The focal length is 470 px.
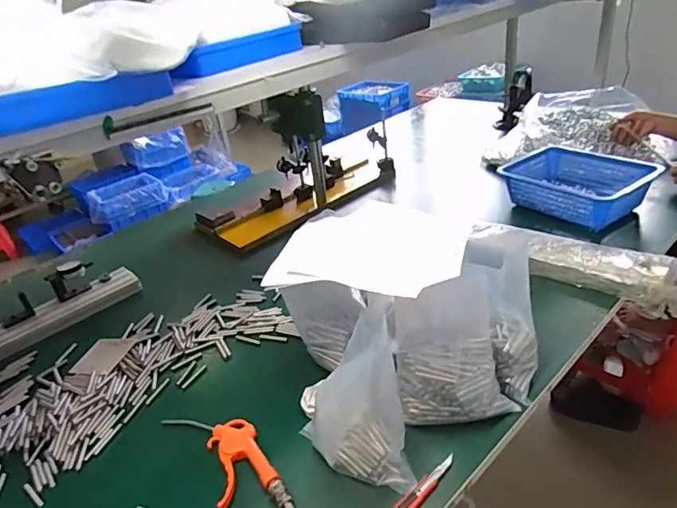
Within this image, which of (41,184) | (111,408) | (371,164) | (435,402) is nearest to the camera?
(41,184)

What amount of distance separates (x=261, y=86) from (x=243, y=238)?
623 millimetres

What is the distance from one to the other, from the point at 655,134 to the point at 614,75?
1.260 ft

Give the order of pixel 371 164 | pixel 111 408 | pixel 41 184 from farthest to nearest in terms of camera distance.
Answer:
pixel 371 164
pixel 111 408
pixel 41 184

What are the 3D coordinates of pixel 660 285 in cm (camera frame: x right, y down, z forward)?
(56.9, 5.6, 83.8)

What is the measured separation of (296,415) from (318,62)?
23.72 inches

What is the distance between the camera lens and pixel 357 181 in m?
1.591

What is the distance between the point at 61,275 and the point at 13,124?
58.7cm

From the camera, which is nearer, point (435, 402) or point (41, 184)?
point (41, 184)

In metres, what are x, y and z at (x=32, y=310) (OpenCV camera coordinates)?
(-0.712, 0.132, 1.102)

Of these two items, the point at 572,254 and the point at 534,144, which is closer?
the point at 572,254

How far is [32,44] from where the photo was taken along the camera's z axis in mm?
697

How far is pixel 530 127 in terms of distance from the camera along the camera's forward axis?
5.082 ft

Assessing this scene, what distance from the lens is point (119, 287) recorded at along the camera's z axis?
1.159 meters

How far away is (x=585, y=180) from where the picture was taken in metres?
1.325

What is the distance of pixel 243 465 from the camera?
2.207ft

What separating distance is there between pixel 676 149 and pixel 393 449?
4.688 feet

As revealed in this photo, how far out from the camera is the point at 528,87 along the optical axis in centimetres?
176.2

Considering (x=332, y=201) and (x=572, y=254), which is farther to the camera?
(x=332, y=201)

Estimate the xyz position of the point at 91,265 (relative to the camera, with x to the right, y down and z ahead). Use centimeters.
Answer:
(-59.8, 2.8, 114.7)

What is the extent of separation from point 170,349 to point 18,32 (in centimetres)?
58.5

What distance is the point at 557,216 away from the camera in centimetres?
120.4

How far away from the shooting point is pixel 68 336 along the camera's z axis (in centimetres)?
104.1
